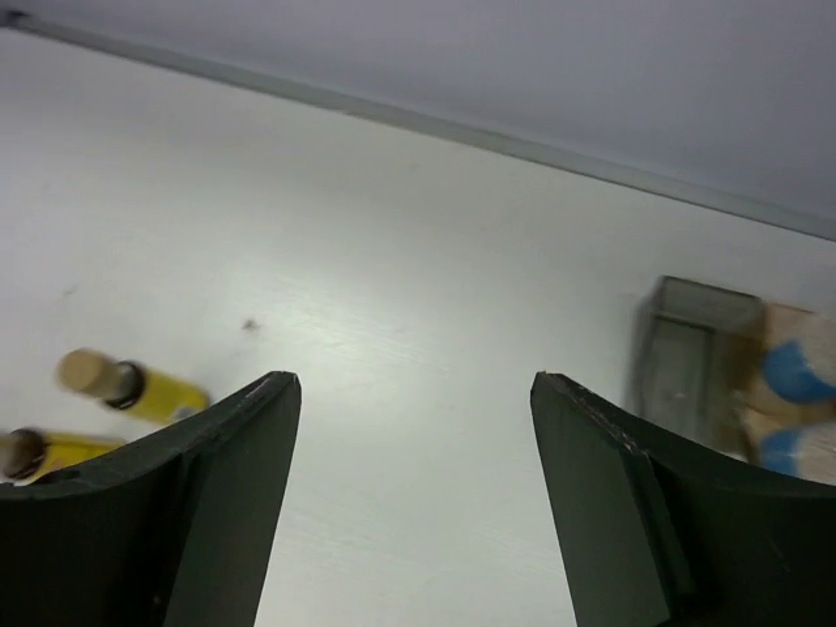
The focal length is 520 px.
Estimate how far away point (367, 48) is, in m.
0.51
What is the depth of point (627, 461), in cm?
8.1
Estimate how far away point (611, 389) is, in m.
0.45
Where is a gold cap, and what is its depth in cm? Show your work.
Pixel: (88, 371)
Endpoints: (82, 394), (96, 352)
Size in the image = √((96 − 82)² + (394 − 352)²) = 44 px
Real size ≈ 2.7 cm
Distance from the camera = focal length × real size ÷ size in the image = 520 × 2.7 ÷ 44 = 31.9 cm
